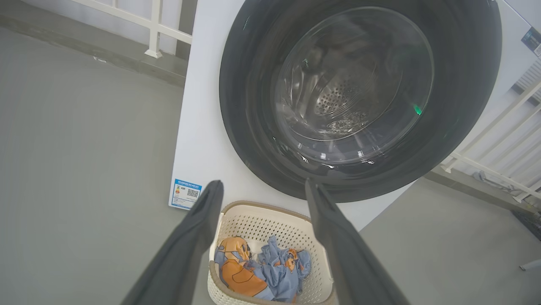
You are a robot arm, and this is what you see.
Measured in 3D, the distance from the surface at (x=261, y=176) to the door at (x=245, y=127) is 12 centimetres.
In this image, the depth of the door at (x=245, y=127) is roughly 39 centimetres.
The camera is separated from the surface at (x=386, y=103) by 44 centimetres.
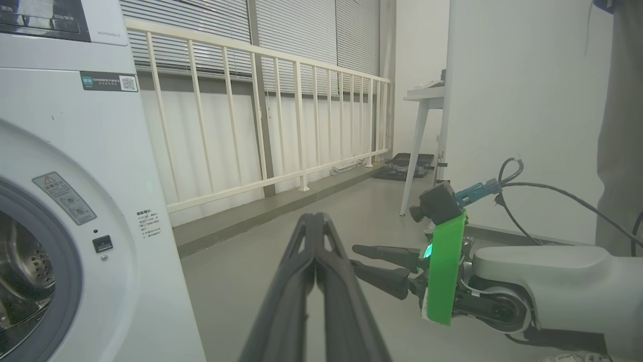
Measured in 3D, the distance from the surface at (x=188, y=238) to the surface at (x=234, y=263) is 28 centimetres.
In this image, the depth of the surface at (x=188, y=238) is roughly 122 centimetres.
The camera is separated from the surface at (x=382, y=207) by 173 centimetres.
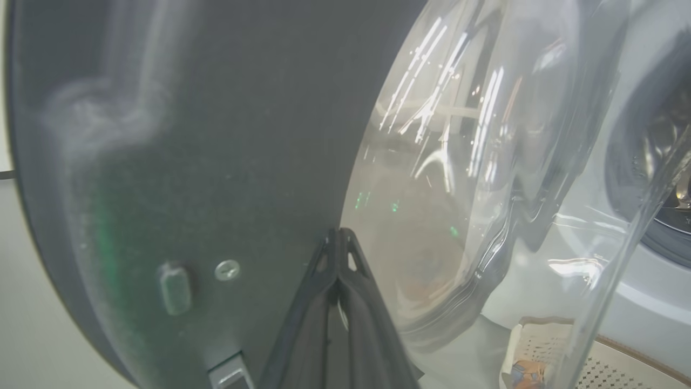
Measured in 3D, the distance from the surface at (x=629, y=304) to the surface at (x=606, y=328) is 5 centimetres.
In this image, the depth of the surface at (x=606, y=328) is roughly 40 centimetres.
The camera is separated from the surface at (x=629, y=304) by 37 centimetres.
